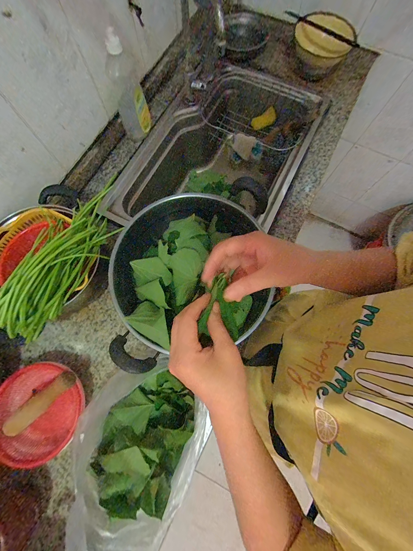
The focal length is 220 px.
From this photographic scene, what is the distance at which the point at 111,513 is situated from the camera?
0.367m

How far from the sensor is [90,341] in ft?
1.703

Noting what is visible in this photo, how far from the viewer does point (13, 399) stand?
1.499 ft

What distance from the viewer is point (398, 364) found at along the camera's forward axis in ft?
0.592

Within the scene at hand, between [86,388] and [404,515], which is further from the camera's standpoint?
[86,388]

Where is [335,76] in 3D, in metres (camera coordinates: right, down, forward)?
(0.465, -0.716, 0.791)

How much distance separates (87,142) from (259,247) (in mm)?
631

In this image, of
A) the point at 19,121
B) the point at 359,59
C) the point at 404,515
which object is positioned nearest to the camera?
the point at 404,515

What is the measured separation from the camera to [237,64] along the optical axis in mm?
747

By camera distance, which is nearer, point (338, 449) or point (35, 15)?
point (338, 449)

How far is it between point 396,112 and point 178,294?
105.6 centimetres

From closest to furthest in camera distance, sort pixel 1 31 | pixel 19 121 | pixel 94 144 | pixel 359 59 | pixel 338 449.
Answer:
pixel 338 449, pixel 1 31, pixel 19 121, pixel 94 144, pixel 359 59

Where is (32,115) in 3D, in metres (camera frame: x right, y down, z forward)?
(-0.365, -0.336, 0.460)

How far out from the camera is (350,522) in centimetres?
16.8

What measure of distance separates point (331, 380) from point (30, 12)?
0.736 m

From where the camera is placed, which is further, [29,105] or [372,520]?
[29,105]

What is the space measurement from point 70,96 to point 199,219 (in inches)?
16.59

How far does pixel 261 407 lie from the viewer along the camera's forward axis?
1.232 ft

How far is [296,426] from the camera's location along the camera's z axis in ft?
0.810

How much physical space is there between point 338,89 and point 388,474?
3.819 feet

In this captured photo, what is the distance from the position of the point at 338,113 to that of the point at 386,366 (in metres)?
0.842

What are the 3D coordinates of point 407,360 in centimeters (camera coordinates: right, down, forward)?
(16.2, 6.8, 17.7)

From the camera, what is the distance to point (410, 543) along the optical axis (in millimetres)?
133
